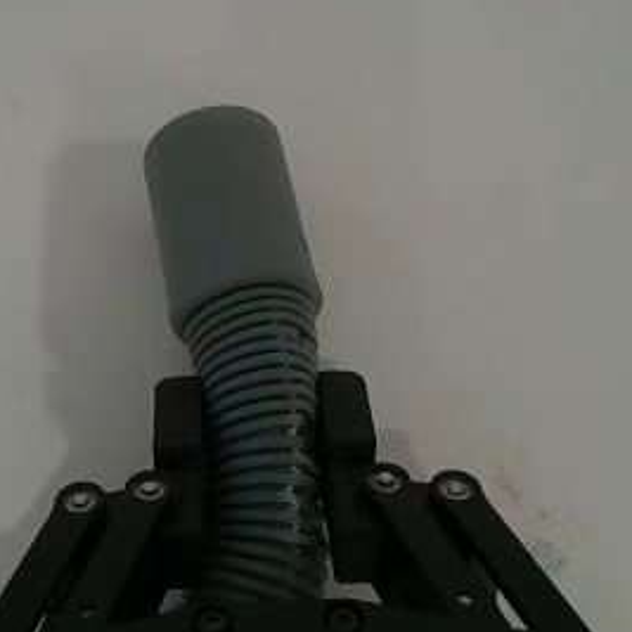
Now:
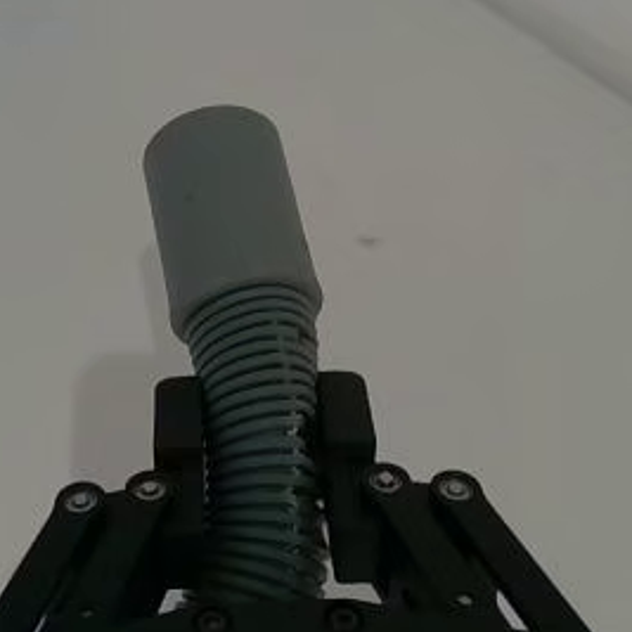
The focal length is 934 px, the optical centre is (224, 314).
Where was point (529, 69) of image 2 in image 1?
out of view
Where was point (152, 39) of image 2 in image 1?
out of view
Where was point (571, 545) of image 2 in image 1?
[520, 210]
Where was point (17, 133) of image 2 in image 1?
out of view
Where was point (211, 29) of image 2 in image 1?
out of view
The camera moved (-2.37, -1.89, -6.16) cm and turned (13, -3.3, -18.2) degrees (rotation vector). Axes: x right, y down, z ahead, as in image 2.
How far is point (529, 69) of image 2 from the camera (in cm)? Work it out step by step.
Same point in image 1: out of view, so can't triangulate
Depth ≈ 36.1 cm
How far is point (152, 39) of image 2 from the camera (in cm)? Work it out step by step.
Same point in image 1: out of view, so can't triangulate
Depth ≈ 34.9 cm
